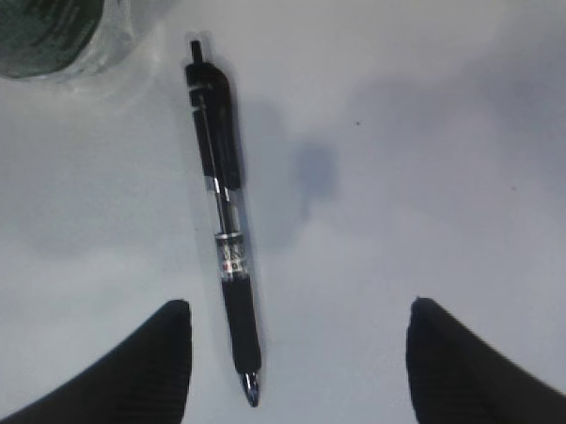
> From the pen located at 207,82, is the gripper toward the left or right edge of the image?
(A) right
(B) left
(A)
> If the gripper heads right from where it is now, is it moving away from the green label located at 38,35?
(A) No
(B) Yes
(B)
